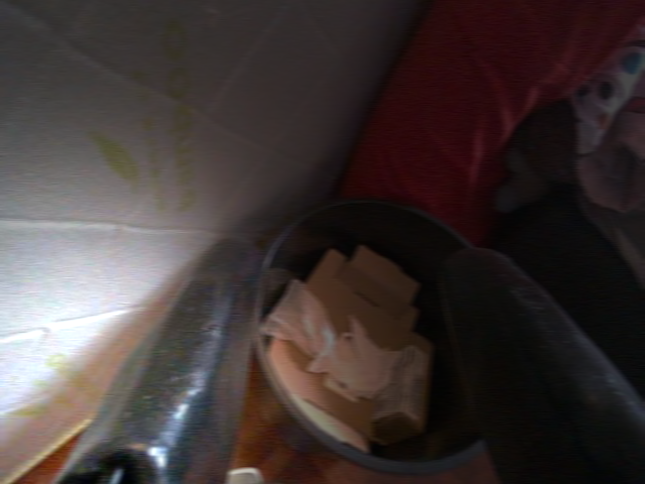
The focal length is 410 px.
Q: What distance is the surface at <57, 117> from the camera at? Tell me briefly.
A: Estimated at 8.3 inches.
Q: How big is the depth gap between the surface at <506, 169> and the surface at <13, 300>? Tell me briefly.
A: Close to 14.0 inches.
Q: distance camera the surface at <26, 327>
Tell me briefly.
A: Looks like 12.6 inches.
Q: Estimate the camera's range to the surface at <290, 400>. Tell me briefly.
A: 13.7 inches.
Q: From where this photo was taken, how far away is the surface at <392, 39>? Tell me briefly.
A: Estimated at 16.4 inches.
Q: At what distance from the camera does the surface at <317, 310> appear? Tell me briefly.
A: Approximately 20.8 inches.
